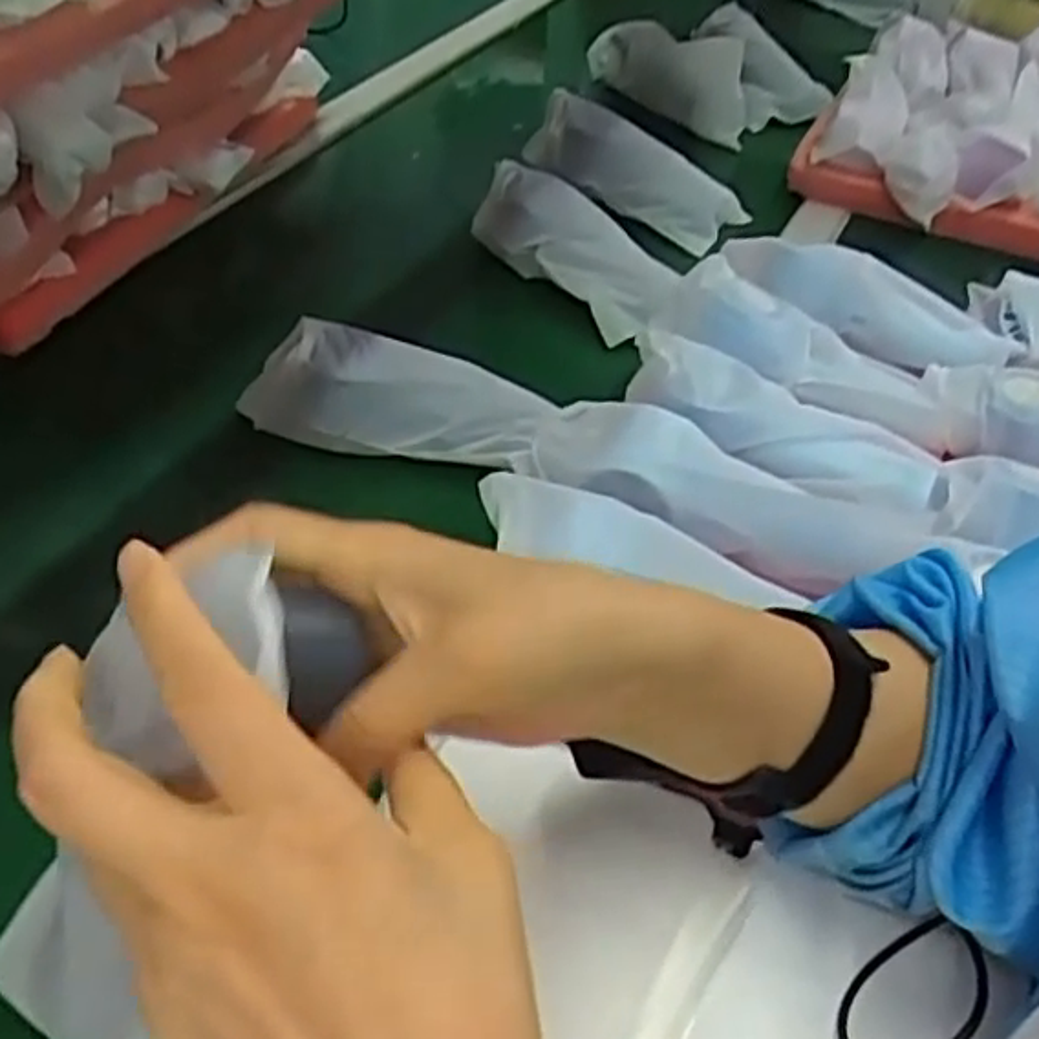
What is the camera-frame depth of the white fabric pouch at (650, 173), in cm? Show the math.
Edges: (546, 109), (747, 224)
Physical size across the view ≈ 19.2 cm
Apparent size = √((747 − 546)² + (224 − 109)²) = 232 px
Focal length ≈ 1080 px
Depth = focal length × physical size / apparent size = 1080 × 19.2 / 232 = 89.4 cm
